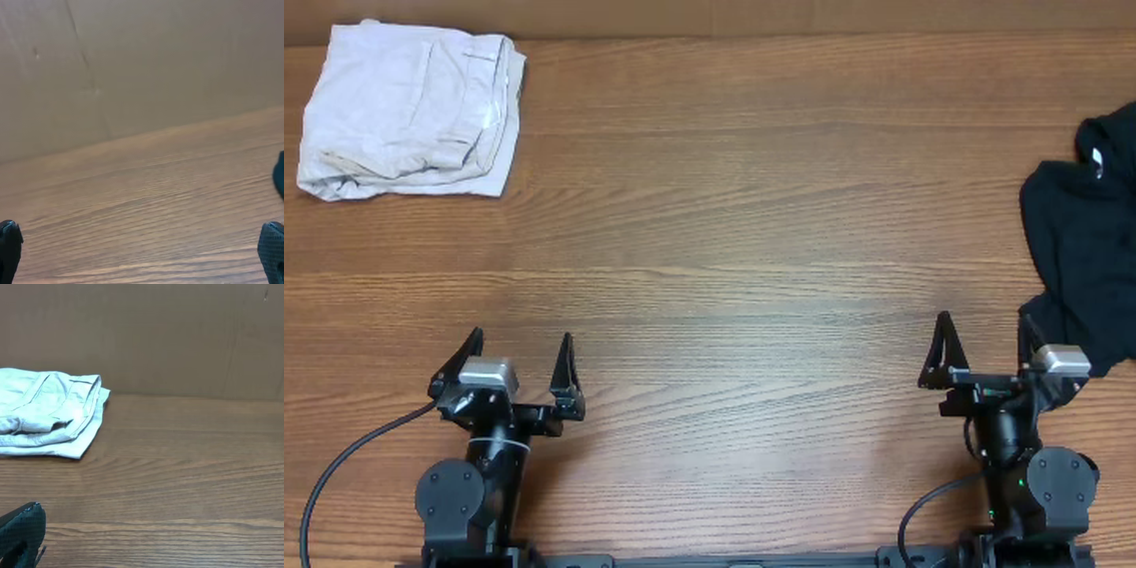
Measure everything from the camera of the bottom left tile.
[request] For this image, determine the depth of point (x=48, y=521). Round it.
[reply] Close to 12 in.
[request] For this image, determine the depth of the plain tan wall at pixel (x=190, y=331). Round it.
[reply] Close to 22 in.
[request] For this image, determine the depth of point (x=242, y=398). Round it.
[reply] Close to 25 in.
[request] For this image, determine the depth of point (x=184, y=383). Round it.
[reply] Close to 24 in.
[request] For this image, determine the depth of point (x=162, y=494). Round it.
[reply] Close to 13 in.
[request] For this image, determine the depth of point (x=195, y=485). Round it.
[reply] Close to 14 in.
